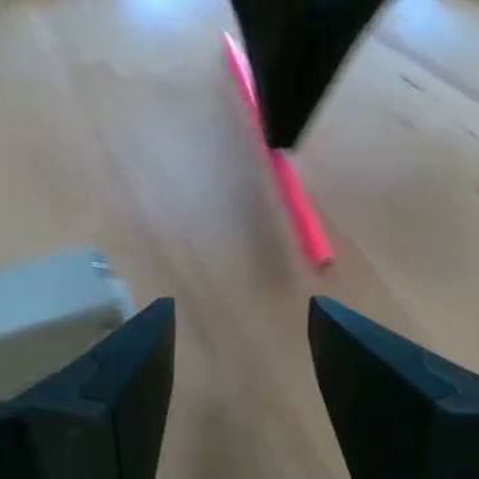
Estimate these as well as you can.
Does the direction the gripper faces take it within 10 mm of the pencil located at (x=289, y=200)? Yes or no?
No
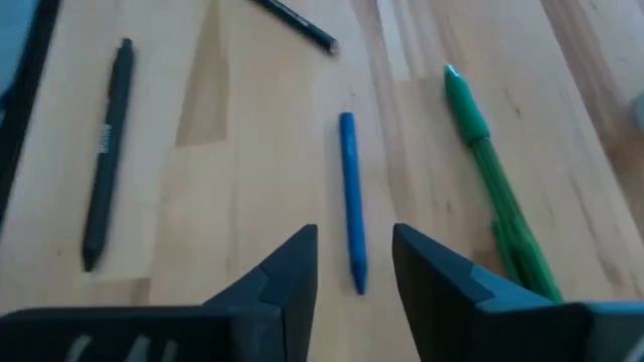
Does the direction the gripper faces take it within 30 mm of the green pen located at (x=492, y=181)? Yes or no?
No
